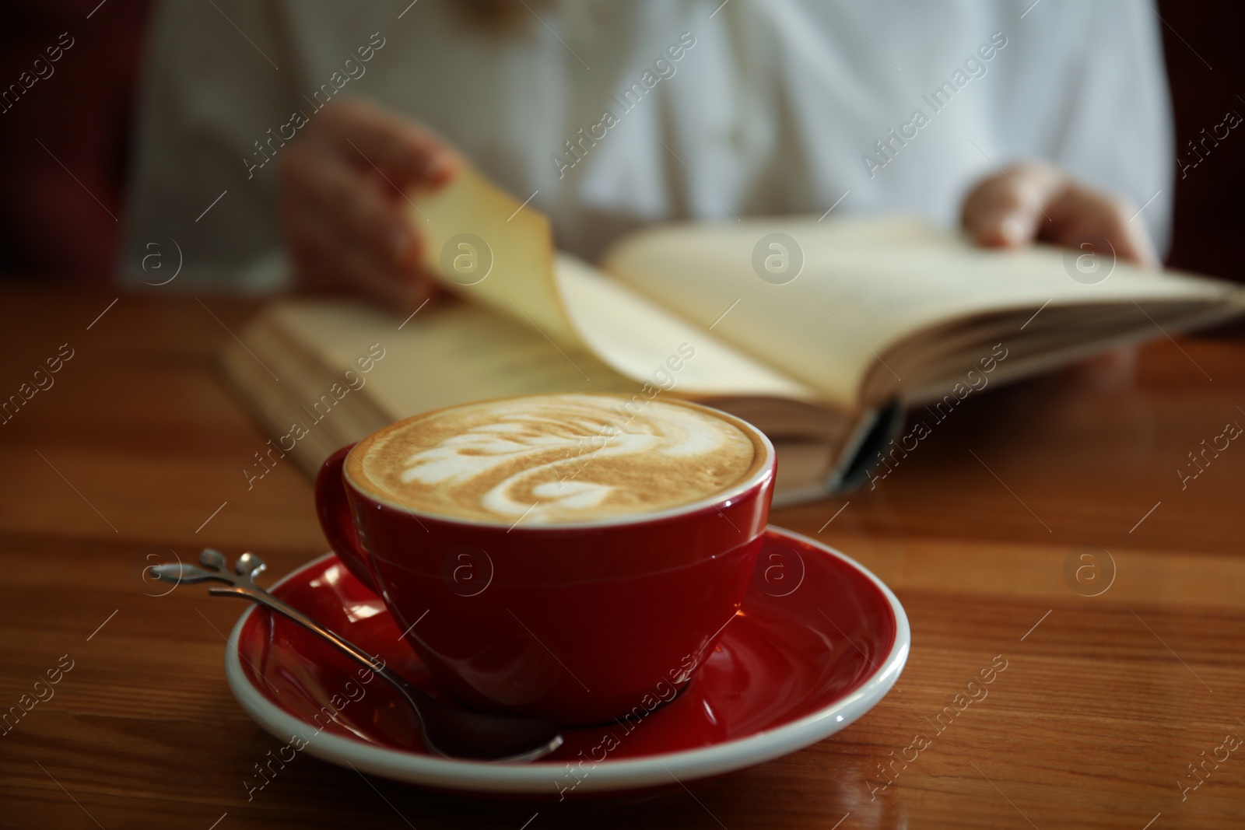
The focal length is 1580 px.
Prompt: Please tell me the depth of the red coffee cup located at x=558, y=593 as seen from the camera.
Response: 13.7 inches

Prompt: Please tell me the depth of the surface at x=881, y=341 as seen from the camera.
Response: 21.7 inches

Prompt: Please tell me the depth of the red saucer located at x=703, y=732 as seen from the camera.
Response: 14.4 inches

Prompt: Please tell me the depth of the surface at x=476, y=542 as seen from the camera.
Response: 13.5 inches

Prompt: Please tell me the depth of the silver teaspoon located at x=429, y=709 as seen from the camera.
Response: 14.5 inches

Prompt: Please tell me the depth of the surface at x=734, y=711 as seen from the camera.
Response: 14.8 inches

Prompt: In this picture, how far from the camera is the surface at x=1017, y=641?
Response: 17.0 inches

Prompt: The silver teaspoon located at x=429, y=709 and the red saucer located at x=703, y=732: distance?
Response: 2.5 inches

